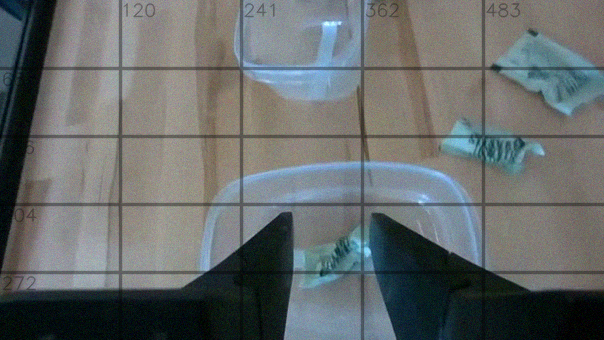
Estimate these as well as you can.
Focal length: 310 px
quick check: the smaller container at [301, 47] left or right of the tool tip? Confirmed: left.
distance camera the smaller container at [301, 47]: 24.6 centimeters, roughly.
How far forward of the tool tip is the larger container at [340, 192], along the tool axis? About 9.2 centimeters, forward only.
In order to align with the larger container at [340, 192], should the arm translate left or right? Right, no doubt.
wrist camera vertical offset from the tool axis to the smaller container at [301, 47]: 6.6 centimeters up in the wrist view.
